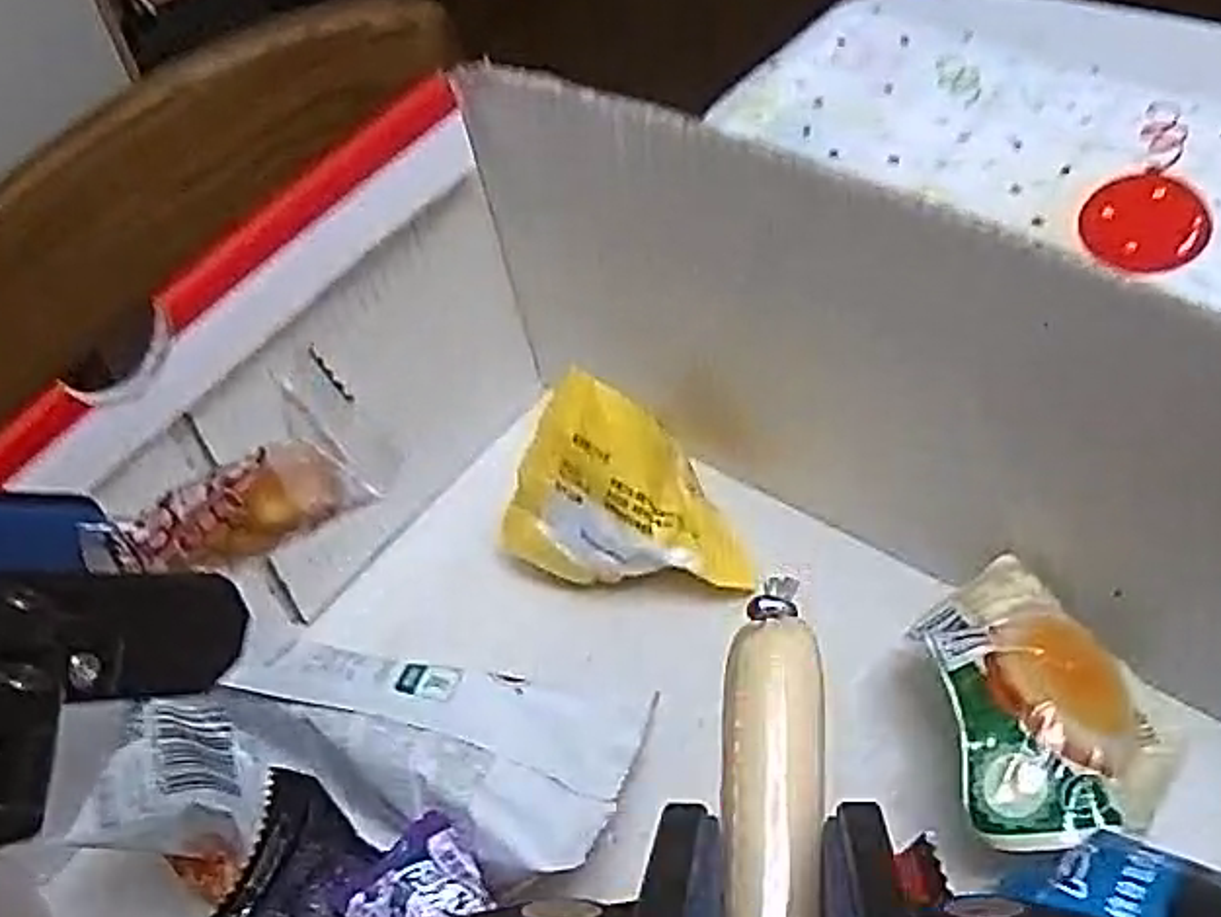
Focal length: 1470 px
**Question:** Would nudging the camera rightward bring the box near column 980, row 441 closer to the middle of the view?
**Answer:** yes

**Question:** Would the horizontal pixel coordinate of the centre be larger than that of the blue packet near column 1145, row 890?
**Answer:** no

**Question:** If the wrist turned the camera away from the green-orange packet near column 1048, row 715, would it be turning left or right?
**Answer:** left

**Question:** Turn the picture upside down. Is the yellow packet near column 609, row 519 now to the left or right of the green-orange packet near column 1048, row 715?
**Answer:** right

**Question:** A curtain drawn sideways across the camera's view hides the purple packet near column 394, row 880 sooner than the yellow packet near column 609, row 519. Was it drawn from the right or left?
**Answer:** left

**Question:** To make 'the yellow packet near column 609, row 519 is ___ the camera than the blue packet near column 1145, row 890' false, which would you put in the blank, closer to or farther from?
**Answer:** closer to

